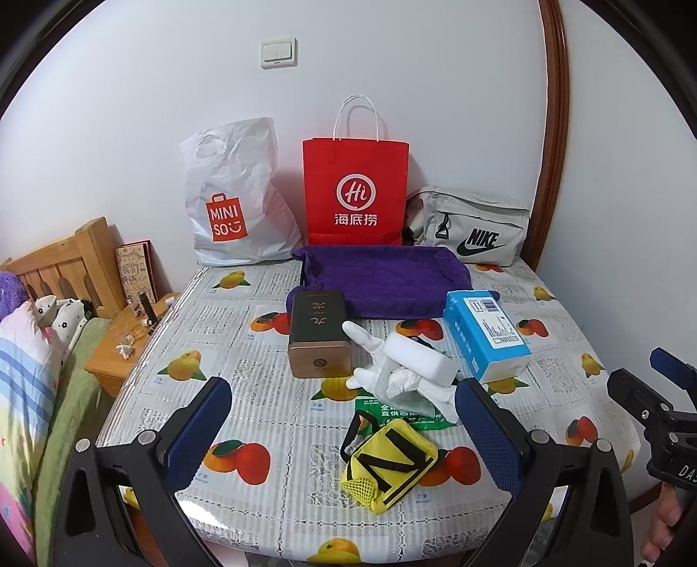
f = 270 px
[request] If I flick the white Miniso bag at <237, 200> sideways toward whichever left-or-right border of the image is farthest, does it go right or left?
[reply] Right.
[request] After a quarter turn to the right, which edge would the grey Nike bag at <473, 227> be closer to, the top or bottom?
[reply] Bottom.
